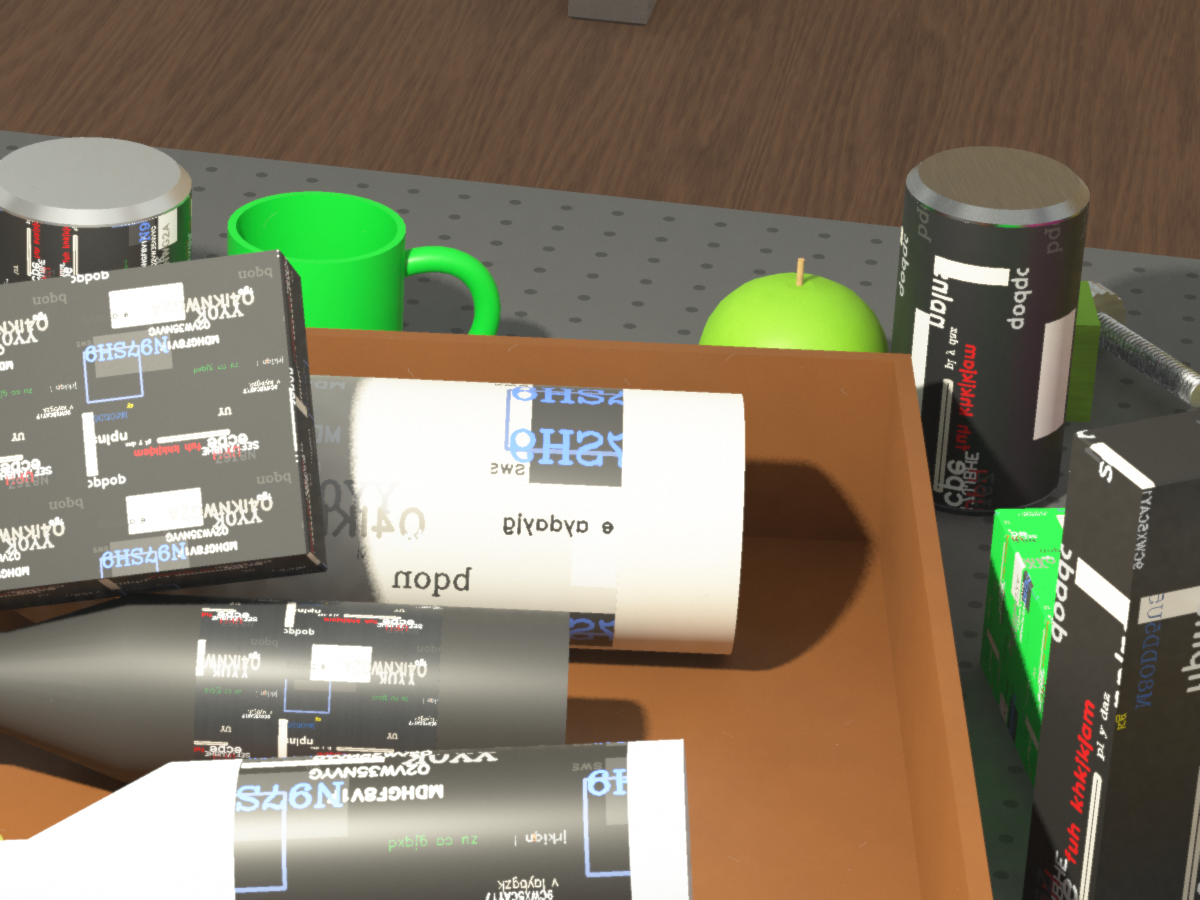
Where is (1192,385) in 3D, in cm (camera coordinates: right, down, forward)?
(22.6, -2.5, 160.3)

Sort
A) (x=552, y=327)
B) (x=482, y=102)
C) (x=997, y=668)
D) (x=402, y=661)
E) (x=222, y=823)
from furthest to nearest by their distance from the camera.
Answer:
(x=482, y=102), (x=552, y=327), (x=997, y=668), (x=402, y=661), (x=222, y=823)

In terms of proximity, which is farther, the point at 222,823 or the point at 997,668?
the point at 997,668

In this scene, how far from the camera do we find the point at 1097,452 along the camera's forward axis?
1211mm

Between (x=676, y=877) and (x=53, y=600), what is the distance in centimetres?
29.1

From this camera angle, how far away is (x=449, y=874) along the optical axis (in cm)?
112.6

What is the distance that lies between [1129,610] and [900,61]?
8.402 ft

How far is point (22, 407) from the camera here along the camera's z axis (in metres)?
1.314

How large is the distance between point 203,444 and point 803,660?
24.0 centimetres

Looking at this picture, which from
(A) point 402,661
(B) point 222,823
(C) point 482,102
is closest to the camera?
(B) point 222,823

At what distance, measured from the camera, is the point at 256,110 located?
3.564 meters

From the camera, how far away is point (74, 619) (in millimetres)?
1320

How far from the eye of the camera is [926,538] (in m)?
1.358

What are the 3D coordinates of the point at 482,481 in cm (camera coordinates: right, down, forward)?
(-3.8, 1.0, 137.6)

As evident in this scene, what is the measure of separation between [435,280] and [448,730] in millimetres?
425

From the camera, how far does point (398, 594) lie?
4.541ft

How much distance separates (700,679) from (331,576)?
5.17 inches

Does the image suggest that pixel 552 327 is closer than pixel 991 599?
No

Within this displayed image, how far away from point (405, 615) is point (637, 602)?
0.098 meters

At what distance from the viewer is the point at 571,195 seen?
1.784 metres

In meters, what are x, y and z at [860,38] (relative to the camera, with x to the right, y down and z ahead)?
(0.234, -0.370, 3.784)

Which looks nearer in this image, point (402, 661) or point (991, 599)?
point (402, 661)

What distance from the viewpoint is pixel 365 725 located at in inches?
51.33
